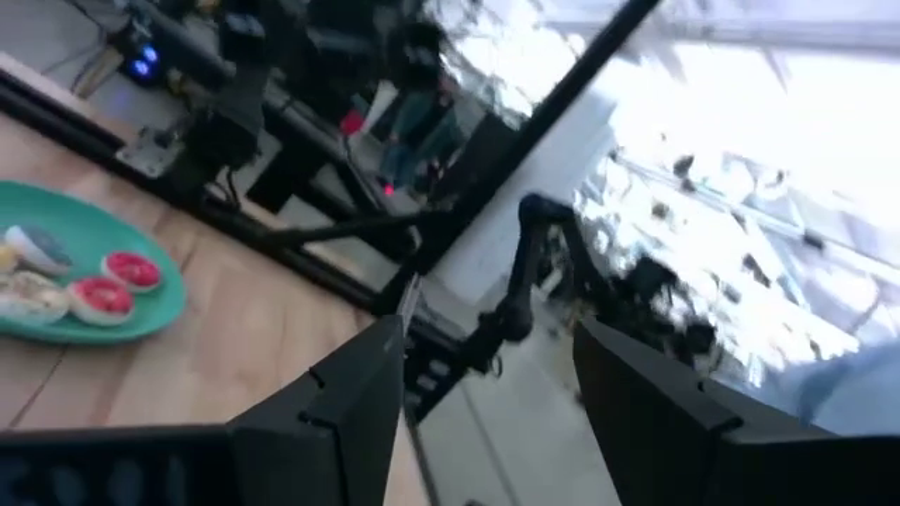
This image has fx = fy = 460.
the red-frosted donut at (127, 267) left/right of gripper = left
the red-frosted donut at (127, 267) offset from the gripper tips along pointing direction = 30.0 cm
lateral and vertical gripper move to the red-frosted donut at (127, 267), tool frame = 32.0 cm to the left, then 9.9 cm down
